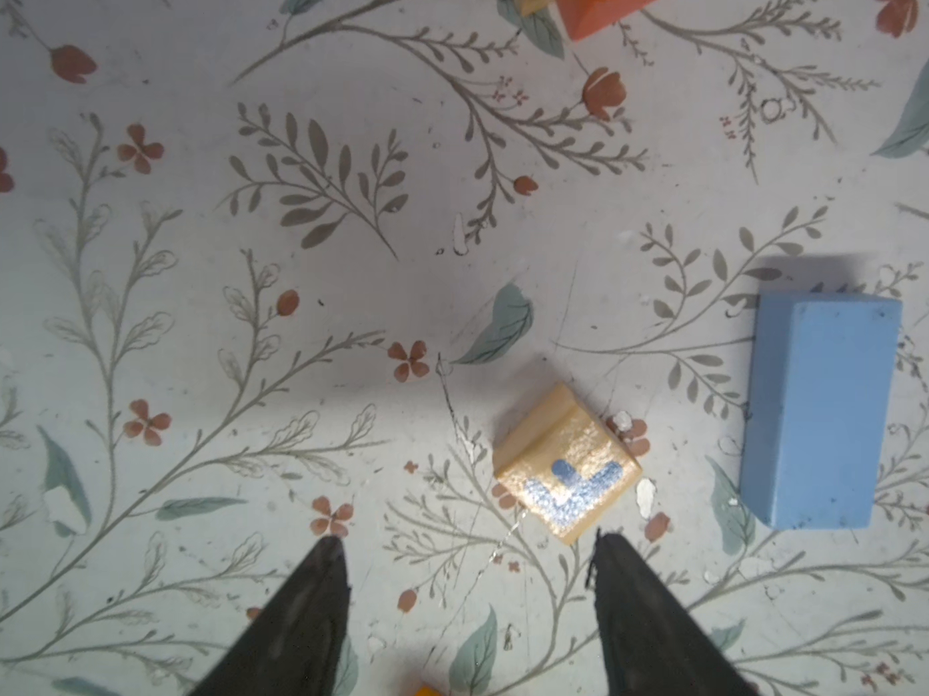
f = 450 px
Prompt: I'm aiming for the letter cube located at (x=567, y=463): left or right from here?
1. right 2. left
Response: 1

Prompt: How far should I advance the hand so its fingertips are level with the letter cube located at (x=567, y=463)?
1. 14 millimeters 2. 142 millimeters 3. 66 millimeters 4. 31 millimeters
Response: 4

